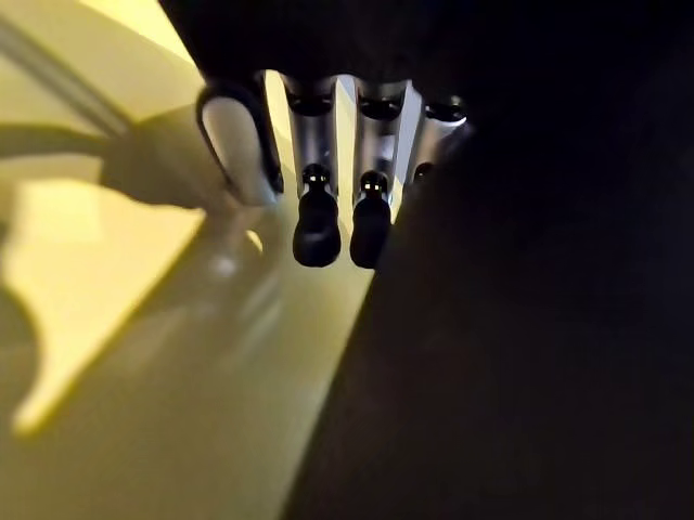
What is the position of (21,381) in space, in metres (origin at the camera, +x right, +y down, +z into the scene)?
(-0.066, 0.020, 0.067)

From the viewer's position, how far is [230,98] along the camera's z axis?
0.255ft

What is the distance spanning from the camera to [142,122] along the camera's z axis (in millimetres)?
107

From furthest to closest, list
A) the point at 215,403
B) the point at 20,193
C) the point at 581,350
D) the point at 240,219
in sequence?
1. the point at 240,219
2. the point at 215,403
3. the point at 20,193
4. the point at 581,350

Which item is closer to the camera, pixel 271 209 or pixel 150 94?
pixel 150 94

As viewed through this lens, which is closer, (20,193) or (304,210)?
(20,193)

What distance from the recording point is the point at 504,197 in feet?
0.220

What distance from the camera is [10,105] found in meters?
0.082

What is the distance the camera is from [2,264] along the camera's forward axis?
68 millimetres

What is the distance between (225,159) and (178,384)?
0.066 m

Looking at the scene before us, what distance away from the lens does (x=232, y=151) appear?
99 mm

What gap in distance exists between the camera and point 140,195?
0.101 m

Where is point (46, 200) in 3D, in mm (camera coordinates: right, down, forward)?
(-73, -19, 80)

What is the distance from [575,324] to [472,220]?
0.091 feet

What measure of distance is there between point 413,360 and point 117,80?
0.396 ft

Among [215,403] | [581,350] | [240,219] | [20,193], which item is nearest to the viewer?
[581,350]

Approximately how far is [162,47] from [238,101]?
0.071 meters

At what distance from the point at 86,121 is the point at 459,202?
10.7 centimetres

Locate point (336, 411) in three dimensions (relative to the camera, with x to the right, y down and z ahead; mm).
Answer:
(-3, 26, 67)

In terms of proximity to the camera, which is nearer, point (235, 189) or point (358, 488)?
point (358, 488)

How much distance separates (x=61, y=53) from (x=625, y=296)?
0.146m

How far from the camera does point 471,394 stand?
57mm

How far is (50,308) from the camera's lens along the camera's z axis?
0.243ft
